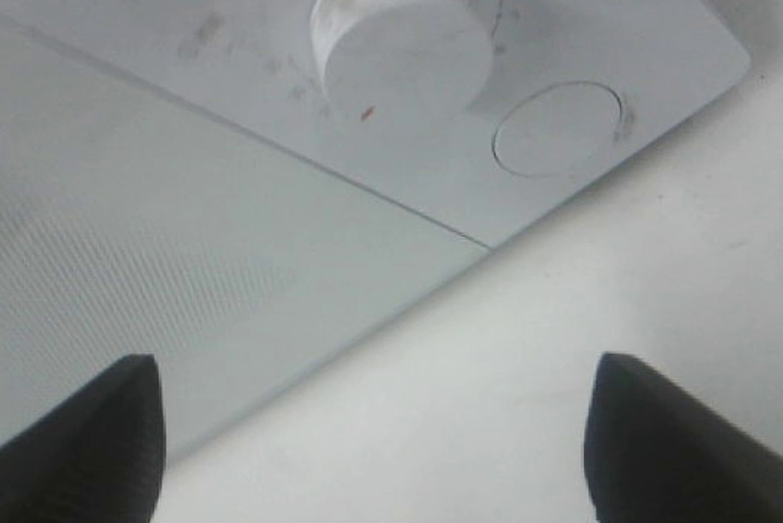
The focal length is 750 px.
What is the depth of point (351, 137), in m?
0.192
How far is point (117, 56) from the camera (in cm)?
16.0
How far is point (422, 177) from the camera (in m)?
0.210
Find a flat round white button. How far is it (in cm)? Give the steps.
Position in the image: (557, 128)
Endpoints: (500, 165), (616, 96)
Span in the image = √((616 - 500)² + (165 - 96)²) = 135 px
Real span ≈ 3.5 cm
Depth = focal length · real span / span in the image = 750 · 3.5 / 135 = 19.4 cm
